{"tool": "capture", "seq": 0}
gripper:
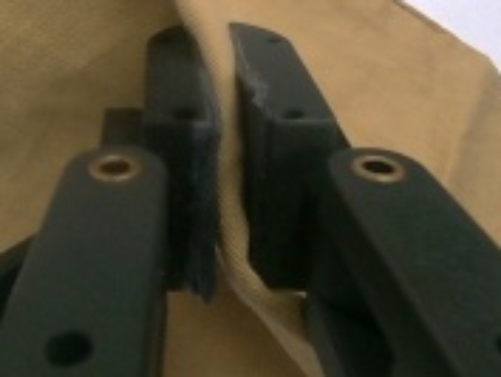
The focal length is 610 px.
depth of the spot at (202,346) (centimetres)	17.1
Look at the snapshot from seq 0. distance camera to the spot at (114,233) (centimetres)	6.7
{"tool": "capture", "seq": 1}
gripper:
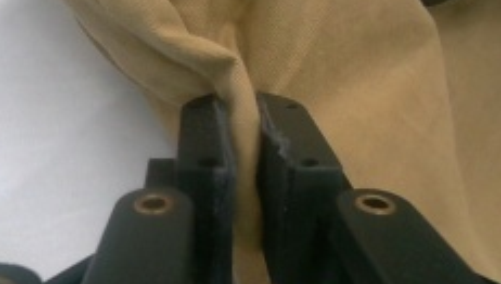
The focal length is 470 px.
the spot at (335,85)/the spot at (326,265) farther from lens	spot at (335,85)
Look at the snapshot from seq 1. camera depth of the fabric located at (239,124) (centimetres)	9.5
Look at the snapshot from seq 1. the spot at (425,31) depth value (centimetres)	13.3
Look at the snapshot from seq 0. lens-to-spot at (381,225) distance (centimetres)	7.2
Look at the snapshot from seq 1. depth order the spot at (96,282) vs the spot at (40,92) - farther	spot at (40,92)
